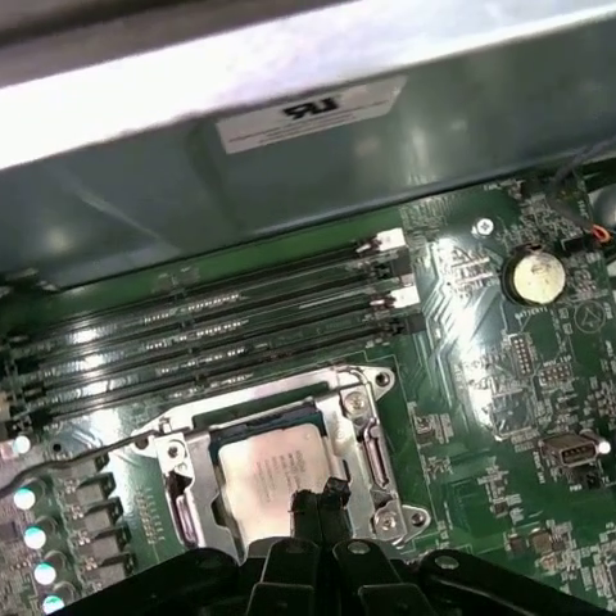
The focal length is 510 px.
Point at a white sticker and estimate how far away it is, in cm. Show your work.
Pixel: (312, 114)
Edge pixels: (220, 138), (400, 92)
Span in the image = sqrt((400 - 220)^2 + (138 - 92)^2) = 186 px
True span: about 3.0 cm
Depth = focal length * true span / span in the image = 510 * 3.0 / 186 = 8.2 cm
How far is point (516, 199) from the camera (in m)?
0.20
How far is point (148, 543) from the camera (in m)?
0.19
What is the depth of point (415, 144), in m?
0.12
